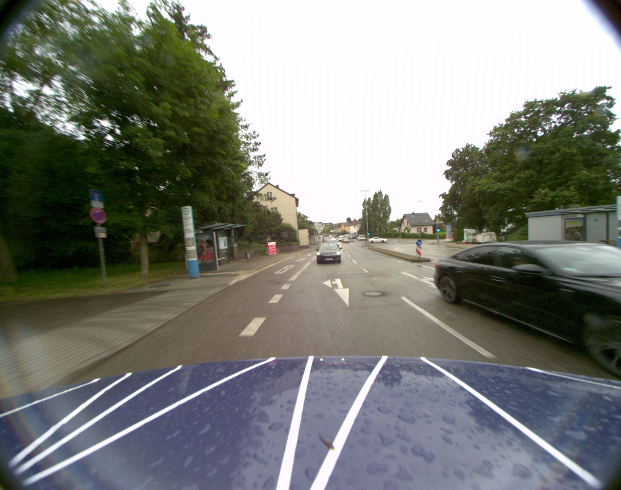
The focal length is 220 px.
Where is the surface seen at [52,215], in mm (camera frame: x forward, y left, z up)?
(11785, 14030, 1700)

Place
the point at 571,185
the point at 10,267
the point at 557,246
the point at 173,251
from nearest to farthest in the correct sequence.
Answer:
the point at 10,267 → the point at 173,251 → the point at 557,246 → the point at 571,185

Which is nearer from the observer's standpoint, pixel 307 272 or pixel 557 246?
pixel 307 272

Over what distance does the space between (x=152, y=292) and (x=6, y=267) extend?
21.8 feet

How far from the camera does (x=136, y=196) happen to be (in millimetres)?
9239

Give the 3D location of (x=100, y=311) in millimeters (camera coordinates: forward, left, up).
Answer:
(6003, 5823, -1766)

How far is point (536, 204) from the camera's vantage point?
23713 mm

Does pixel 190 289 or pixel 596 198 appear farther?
pixel 596 198

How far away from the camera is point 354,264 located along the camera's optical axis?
613 inches

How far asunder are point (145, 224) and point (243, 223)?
9038 mm

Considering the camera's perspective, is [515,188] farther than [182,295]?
Yes

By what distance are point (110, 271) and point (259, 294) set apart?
11610 millimetres

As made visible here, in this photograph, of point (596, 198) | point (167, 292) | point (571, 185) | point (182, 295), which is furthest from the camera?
point (571, 185)

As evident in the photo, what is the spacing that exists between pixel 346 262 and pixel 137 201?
13.4 metres

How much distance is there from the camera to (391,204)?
76821 mm

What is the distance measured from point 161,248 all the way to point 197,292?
12129mm

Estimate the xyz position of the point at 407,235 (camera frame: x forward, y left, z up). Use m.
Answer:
(73.13, -32.26, 3.95)

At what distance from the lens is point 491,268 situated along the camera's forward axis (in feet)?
17.4

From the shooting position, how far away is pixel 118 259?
55.3 ft

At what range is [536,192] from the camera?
25.4 m

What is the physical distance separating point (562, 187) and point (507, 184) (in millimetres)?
4727

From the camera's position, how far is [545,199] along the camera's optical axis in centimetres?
2325

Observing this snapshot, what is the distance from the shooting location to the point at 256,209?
25.7 m
